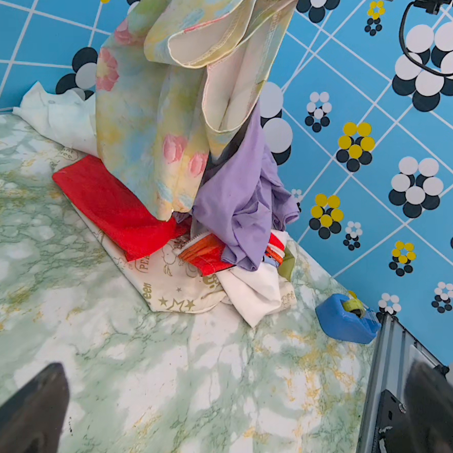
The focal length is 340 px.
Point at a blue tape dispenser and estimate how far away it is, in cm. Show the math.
Location: (344, 319)
Opposite edges: (323, 301), (372, 341)
Span in the image = sqrt((372 - 323)^2 + (341 - 301)^2) = 63 px
Real span: about 11.7 cm
Distance = focal length * real span / span in the image = 340 * 11.7 / 63 = 63.1 cm
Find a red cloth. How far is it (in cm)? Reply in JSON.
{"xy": [115, 210], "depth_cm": 51.0}
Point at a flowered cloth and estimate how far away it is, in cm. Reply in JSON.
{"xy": [173, 110], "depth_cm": 35.6}
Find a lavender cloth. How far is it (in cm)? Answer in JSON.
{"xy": [238, 194], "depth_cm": 46.1}
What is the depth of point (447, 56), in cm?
63.1
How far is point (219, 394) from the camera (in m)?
0.422
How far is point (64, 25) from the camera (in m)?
0.593
